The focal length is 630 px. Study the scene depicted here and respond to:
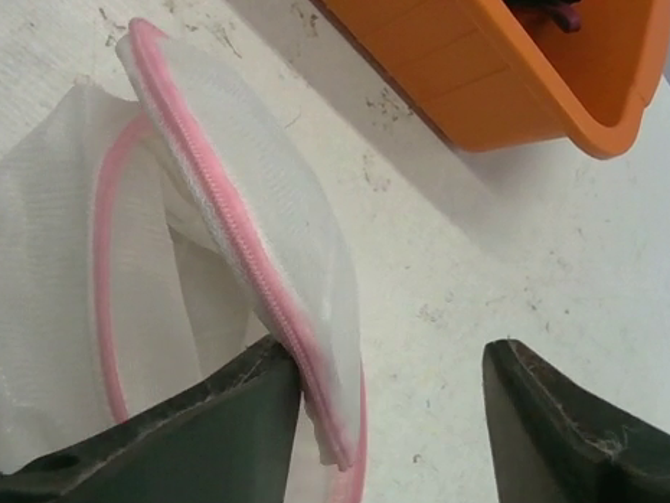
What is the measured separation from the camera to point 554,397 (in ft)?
0.317

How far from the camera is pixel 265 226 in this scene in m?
0.129

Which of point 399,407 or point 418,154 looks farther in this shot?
point 418,154

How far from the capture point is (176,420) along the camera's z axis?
0.092m

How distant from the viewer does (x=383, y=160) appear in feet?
1.211

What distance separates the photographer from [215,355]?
273 mm

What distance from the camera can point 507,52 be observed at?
291 millimetres

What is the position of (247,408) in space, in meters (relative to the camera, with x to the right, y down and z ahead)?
(-0.015, 0.027, 0.110)

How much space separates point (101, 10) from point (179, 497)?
10.16 inches

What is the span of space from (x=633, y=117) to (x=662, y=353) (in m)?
0.275

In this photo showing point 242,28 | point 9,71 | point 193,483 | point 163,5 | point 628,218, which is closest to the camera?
point 193,483

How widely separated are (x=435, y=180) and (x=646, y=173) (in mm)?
306

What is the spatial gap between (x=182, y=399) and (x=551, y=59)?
1.303 ft

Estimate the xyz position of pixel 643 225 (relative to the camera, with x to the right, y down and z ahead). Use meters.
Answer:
(0.286, -0.024, 0.553)

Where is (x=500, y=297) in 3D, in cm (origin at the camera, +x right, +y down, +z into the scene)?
(11.1, 3.1, 40.7)

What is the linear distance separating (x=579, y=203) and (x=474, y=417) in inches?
8.66

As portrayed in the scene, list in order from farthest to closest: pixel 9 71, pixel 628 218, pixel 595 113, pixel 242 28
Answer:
pixel 628 218 > pixel 595 113 > pixel 242 28 > pixel 9 71

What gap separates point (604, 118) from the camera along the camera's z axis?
0.348 meters

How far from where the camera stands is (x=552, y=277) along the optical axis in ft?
1.467

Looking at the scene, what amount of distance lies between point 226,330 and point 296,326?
15.7cm

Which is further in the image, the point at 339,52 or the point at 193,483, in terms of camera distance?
the point at 339,52

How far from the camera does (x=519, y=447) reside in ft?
0.365

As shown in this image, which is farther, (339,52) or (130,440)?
(339,52)
